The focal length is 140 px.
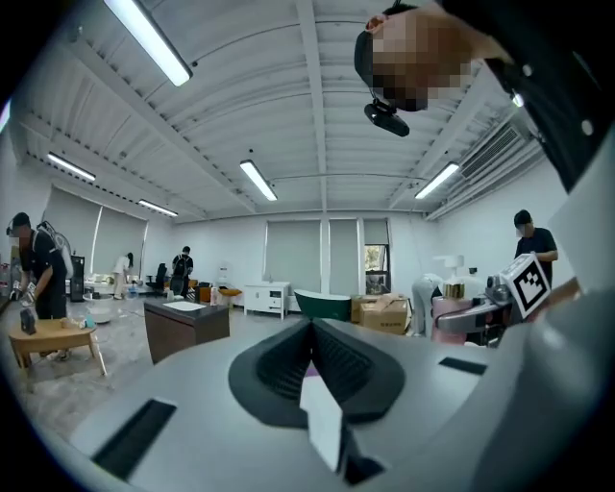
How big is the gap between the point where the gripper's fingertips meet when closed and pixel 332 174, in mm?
2479

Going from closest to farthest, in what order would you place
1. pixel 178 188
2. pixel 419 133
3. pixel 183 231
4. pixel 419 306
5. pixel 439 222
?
1. pixel 419 133
2. pixel 419 306
3. pixel 178 188
4. pixel 439 222
5. pixel 183 231

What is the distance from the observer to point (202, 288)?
3420mm

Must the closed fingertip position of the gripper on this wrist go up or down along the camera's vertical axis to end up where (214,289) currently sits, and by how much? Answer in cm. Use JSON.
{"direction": "down", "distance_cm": 37.9}

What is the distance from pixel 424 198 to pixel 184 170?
17.576ft

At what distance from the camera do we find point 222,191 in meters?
2.99

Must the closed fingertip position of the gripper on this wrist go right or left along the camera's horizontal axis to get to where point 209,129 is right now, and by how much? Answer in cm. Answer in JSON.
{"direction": "left", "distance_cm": 131.4}

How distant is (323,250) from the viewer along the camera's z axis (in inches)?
151.43

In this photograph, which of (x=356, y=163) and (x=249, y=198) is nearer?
(x=356, y=163)

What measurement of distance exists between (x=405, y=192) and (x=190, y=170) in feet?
13.77

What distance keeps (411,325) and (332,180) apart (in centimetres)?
311.2

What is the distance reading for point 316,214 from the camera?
3.98 m

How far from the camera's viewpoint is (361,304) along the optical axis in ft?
8.76

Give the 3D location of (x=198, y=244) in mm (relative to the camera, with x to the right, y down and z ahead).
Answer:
(-3657, -72, 4140)

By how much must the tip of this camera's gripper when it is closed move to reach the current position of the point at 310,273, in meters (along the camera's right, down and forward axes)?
(0.050, 0.656, 3.686)

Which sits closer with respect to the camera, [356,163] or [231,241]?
[356,163]

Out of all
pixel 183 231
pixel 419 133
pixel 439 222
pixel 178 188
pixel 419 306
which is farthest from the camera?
pixel 183 231

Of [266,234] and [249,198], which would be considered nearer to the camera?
[249,198]

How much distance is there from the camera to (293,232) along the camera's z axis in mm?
4011

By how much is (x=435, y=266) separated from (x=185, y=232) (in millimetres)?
8026

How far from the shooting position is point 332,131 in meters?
1.58

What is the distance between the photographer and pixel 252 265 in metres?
3.86

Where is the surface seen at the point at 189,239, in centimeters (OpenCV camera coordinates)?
(-411.7, -24.2, 420.1)

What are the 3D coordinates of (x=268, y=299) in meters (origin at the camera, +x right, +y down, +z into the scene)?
(-0.928, 1.222, 3.185)

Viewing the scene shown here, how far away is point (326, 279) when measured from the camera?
371.7cm

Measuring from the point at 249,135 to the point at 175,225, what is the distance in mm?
5112

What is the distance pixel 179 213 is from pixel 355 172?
5270 mm
